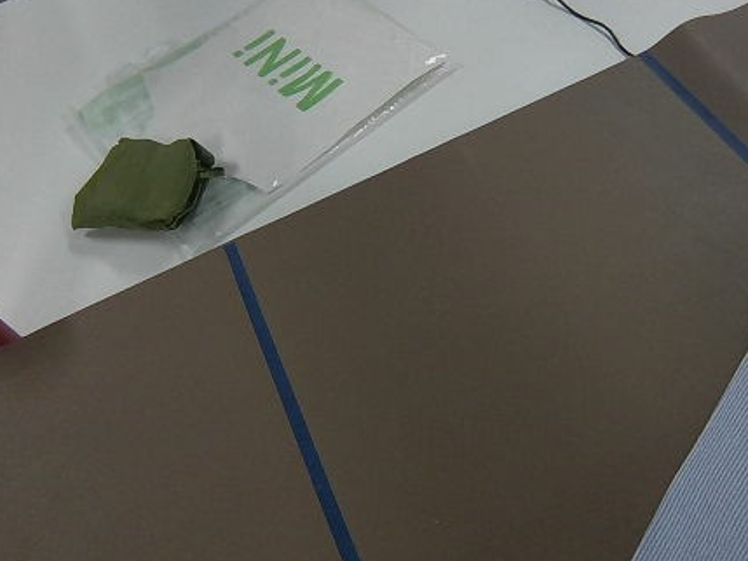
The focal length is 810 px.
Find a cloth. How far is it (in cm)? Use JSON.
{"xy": [147, 187], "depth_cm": 80.7}
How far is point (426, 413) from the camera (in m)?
0.554
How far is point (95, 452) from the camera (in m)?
0.571
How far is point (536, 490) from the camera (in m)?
0.514
